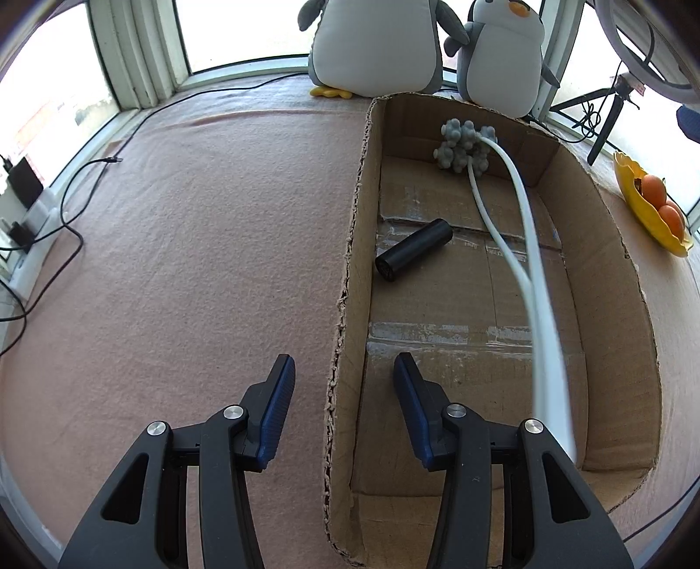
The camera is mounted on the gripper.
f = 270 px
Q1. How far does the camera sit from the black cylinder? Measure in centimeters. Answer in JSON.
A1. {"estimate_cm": 14.6}

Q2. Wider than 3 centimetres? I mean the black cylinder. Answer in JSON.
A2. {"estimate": false}

